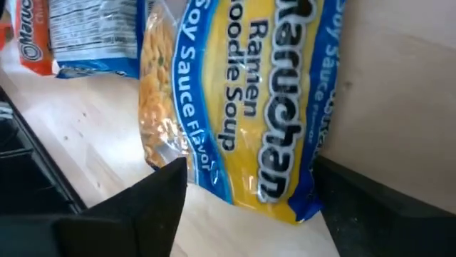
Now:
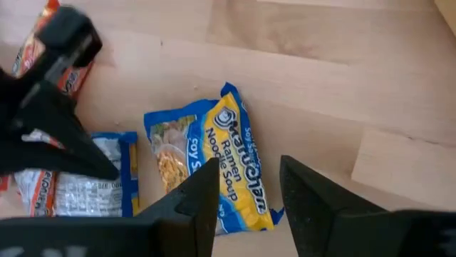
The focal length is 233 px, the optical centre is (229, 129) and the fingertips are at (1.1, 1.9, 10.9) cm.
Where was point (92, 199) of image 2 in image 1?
[92, 24]
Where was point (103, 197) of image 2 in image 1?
[109, 16]
